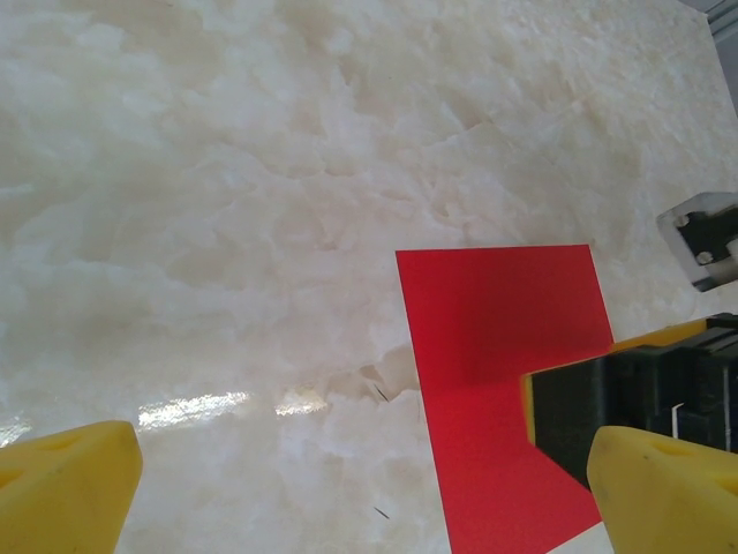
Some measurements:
(1) Range to the point at (306, 170)?
a. 50.5 cm
b. 24.7 cm
Solution: b
(2) distance camera the point at (590, 245)
a. 61.2 cm
b. 176.2 cm
c. 103.8 cm
d. 36.0 cm
Solution: d
(3) I'm wondering how far the point at (331, 493) is from the point at (306, 170).
a. 33.1 cm
b. 16.5 cm
Solution: b
(4) Depth reading at the point at (105, 335)?
a. 26.6 cm
b. 18.3 cm
c. 38.7 cm
d. 56.2 cm
Solution: b
(5) What's the distance from my viewpoint to the point at (507, 346)?
a. 29.0 cm
b. 7.9 cm
c. 15.1 cm
Solution: a
(6) Quick one: depth of the point at (46, 100)?
a. 19.1 cm
b. 38.1 cm
c. 151.4 cm
d. 76.0 cm
Solution: a
